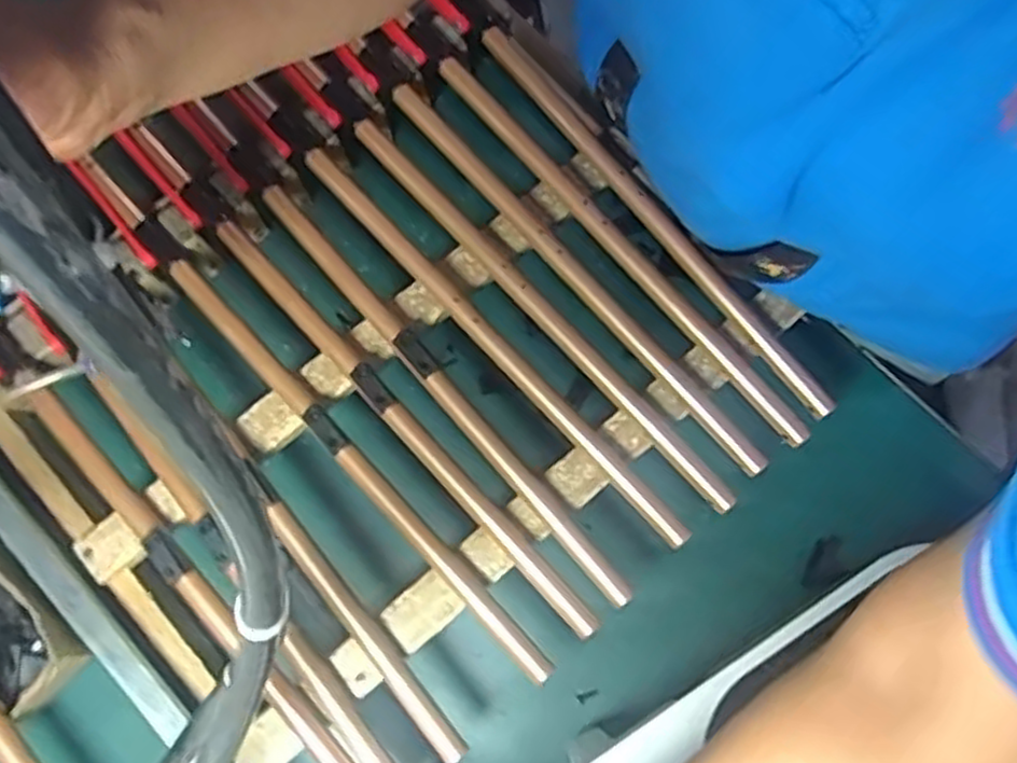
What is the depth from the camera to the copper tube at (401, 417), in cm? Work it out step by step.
Opposite edges: (224, 224), (593, 630)
Real size across the line of sight ≈ 36.6 cm
Apparent size = sqrt((593 - 224)^2 + (630 - 224)^2) = 549 px
Focal length ≈ 780 px
Depth = focal length * real size / apparent size = 780 * 36.6 / 549 = 52.0 cm
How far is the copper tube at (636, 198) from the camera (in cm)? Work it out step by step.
Opposite edges: (487, 28), (829, 413)
Real size across the line of sight ≈ 37.2 cm
Apparent size = sqrt((829 - 487)^2 + (413 - 28)^2) = 515 px
Depth = focal length * real size / apparent size = 780 * 37.2 / 515 = 56.3 cm
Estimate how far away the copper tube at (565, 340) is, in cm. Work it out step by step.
Opposite edges: (357, 122), (730, 505)
Real size across the line of sight ≈ 37.2 cm
Apparent size = sqrt((730 - 357)^2 + (505 - 122)^2) = 535 px
Depth = focal length * real size / apparent size = 780 * 37.2 / 535 = 54.2 cm
